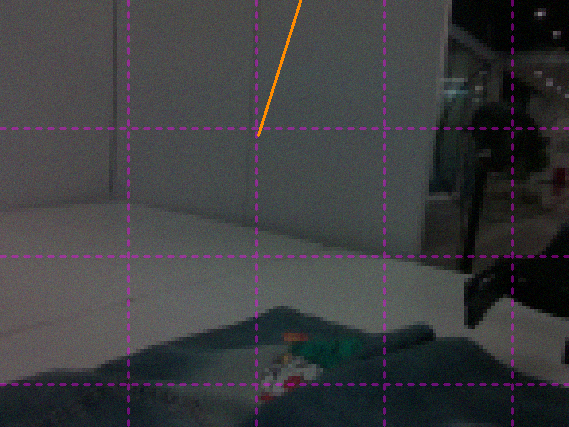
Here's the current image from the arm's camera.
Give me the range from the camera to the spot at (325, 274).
83.5cm.
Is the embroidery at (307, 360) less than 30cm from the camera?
No.
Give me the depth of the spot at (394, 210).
102.5cm.
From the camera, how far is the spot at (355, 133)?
104.7cm.
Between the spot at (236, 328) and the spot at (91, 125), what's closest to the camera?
The spot at (236, 328).
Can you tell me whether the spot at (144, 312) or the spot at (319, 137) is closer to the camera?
The spot at (144, 312).
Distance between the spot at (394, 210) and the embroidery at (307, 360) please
58.7cm.
